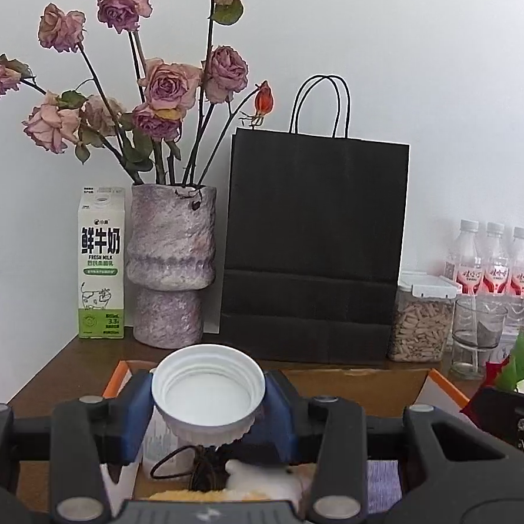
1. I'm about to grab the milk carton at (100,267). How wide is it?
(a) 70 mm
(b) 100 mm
a
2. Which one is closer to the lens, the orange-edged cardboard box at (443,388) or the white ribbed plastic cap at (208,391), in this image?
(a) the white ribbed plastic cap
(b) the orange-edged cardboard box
a
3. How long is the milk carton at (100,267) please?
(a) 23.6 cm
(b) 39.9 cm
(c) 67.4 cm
a
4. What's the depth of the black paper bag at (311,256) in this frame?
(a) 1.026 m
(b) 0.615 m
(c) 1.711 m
b
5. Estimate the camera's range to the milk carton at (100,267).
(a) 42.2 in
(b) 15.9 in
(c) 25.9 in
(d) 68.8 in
c
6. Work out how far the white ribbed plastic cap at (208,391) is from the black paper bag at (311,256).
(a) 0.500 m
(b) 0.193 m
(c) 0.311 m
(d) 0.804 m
a
